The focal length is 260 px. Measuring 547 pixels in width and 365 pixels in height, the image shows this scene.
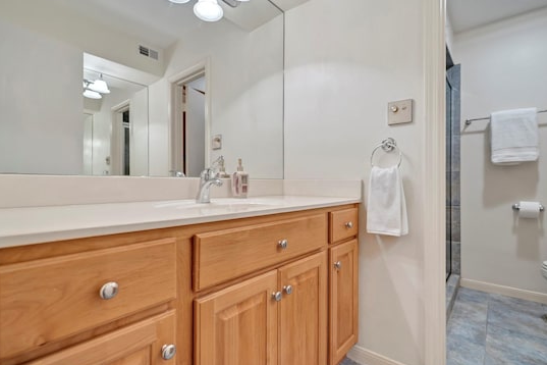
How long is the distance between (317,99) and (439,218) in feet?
2.98

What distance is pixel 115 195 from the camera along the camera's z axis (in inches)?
41.1

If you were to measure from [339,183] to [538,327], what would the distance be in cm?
163

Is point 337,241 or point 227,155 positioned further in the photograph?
point 227,155

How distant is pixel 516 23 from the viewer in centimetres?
201

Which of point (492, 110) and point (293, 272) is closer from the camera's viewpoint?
point (293, 272)

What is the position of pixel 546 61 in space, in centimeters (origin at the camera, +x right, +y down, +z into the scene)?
(209, -92, 188)

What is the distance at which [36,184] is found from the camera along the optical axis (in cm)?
88

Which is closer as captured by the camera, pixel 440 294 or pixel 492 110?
pixel 440 294

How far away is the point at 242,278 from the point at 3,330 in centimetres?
48

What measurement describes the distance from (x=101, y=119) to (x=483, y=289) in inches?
116

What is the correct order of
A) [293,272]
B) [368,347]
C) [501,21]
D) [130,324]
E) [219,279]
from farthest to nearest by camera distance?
[501,21]
[368,347]
[293,272]
[219,279]
[130,324]

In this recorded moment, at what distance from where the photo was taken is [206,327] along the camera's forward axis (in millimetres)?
660

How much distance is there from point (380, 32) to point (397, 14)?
0.10m

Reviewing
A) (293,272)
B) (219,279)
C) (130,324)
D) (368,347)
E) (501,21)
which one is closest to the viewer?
(130,324)

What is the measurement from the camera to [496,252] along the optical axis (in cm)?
208

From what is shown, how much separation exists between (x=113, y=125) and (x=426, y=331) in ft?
5.20

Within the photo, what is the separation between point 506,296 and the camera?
2025mm

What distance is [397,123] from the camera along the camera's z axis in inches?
48.1

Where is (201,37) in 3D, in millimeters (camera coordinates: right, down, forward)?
(-362, -739, 1373)

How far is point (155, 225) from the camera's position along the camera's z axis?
1.86ft

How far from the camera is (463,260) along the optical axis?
2.25 m

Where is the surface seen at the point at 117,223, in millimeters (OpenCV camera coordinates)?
(-294, 79, 520)
